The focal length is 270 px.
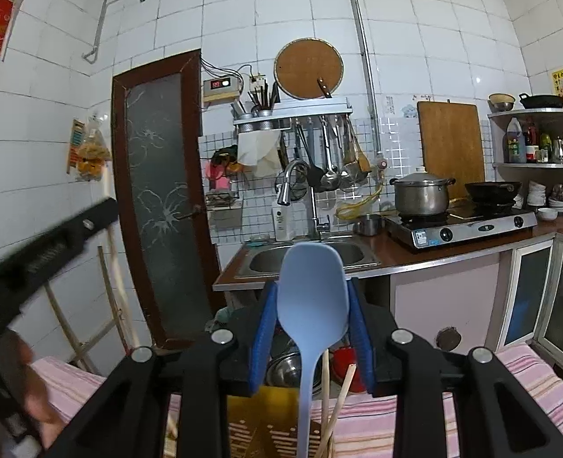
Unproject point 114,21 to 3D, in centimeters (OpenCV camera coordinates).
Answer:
(-127.5, -144.2, 125.5)

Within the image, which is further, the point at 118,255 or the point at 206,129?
the point at 118,255

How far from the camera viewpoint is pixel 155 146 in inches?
56.76

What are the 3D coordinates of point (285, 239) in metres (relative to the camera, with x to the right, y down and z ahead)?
(0.021, 0.053, 1.400)

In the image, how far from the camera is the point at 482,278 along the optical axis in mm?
925

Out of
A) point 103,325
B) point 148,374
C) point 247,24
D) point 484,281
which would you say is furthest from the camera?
point 103,325

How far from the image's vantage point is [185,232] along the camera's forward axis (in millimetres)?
1530

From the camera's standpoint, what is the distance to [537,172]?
114.4 cm

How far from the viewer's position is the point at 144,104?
1.396 metres

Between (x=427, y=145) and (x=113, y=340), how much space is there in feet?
7.699

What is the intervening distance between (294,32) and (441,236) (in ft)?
4.271

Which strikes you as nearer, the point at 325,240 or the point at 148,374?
the point at 148,374

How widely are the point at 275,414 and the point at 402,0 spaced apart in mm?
1999

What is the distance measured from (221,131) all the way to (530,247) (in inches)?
64.61

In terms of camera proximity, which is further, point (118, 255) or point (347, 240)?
point (118, 255)

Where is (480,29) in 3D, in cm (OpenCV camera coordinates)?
(133.4, -137.8, 111.3)

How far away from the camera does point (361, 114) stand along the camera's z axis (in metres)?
1.312

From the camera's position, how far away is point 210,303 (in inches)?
63.38

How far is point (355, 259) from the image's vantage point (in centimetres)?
100.5

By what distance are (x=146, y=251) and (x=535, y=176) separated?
2.571 meters

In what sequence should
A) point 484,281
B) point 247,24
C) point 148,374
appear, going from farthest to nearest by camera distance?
point 247,24, point 484,281, point 148,374

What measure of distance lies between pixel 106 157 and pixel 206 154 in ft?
2.339

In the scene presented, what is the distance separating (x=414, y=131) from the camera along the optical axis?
51.40 inches
